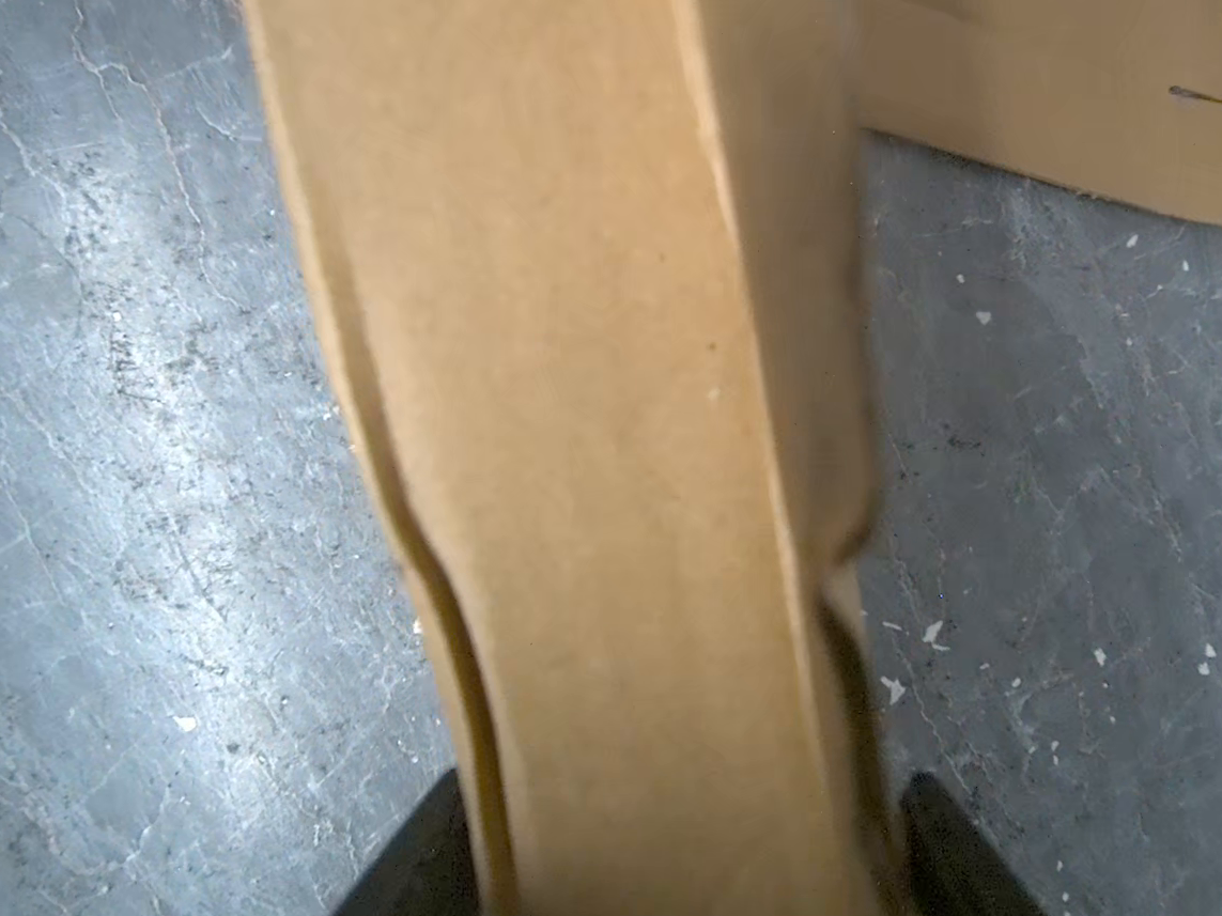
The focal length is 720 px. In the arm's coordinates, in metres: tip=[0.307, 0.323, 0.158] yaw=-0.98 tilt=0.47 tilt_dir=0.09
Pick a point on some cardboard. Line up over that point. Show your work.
Cardboard: pixel (1120, 3)
Where the gripper would land: (580, 529)
Gap right in the image ≈ 0.202 m
Gap up in the image ≈ 0.176 m
Image right, in the arm's axes = (cos(yaw), sin(yaw)) = (cos(-0.98), sin(-0.98)) = (0.557, -0.830)
Image up, in the arm's axes = (-sin(yaw), cos(yaw)) = (0.830, 0.557)
Move = gap right × image right + gap up × image up = 0.202 × (0.557, -0.830) + 0.176 × (0.830, 0.557) = (0.259, -0.070) m
Goal = tip + move = (0.307, 0.323) + (0.259, -0.070) = (0.566, 0.253) m
Distance to move = √(0.259² + (-0.070)²) = 0.268 m
Lined up before the move (within 0.02 m)? 0.268 ≥ 0.02, so no
